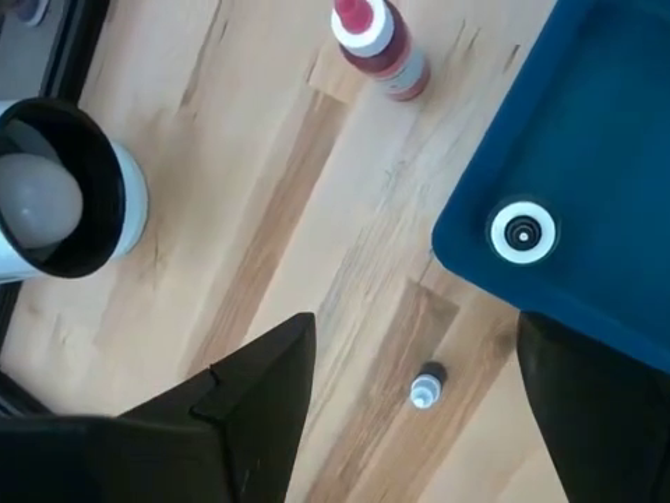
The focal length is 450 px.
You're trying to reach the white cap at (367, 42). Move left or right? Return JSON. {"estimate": "left"}
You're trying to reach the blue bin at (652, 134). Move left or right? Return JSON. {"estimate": "right"}
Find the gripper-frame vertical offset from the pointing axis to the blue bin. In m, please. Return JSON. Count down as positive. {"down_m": -0.032}
